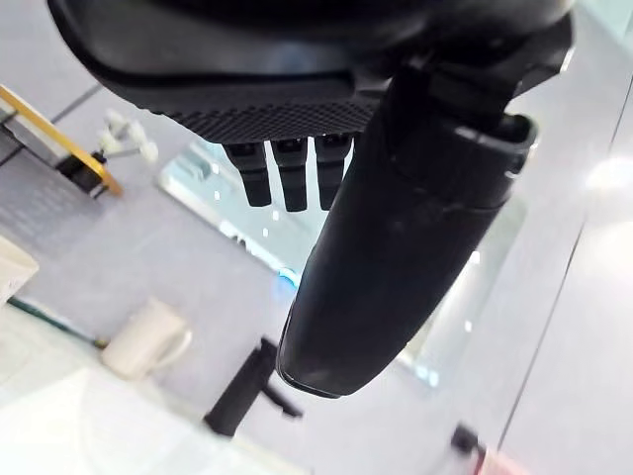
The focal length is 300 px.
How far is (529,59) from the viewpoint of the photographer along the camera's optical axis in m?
0.04

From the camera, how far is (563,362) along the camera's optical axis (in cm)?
78.7

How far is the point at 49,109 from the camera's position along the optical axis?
58.6 cm

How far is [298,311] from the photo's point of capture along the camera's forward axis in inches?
2.89

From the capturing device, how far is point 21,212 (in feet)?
1.76

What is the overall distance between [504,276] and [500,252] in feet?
0.21

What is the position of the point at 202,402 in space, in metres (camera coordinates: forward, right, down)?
(0.548, -0.230, 0.281)

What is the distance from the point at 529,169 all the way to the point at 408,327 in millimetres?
1032

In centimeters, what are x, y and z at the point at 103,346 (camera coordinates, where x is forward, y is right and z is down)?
(52.5, -39.2, 17.3)

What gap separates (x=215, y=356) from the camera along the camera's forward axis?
1.870ft

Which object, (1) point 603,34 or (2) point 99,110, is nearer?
(2) point 99,110

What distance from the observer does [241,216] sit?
0.64 meters

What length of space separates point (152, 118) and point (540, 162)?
3.406 feet

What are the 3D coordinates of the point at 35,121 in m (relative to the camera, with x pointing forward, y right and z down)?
(0.437, -0.429, -0.185)

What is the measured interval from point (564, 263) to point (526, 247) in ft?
0.44

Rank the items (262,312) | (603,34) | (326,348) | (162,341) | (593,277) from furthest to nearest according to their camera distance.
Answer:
1. (603,34)
2. (593,277)
3. (262,312)
4. (162,341)
5. (326,348)

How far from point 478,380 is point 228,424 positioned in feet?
1.85

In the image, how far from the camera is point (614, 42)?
3.692 feet

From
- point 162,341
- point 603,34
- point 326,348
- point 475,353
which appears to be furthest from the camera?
point 603,34

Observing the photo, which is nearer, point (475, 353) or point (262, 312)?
point (262, 312)

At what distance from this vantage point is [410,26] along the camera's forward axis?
40 mm

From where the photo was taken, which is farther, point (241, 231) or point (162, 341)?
point (241, 231)

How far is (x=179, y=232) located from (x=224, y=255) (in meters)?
0.10
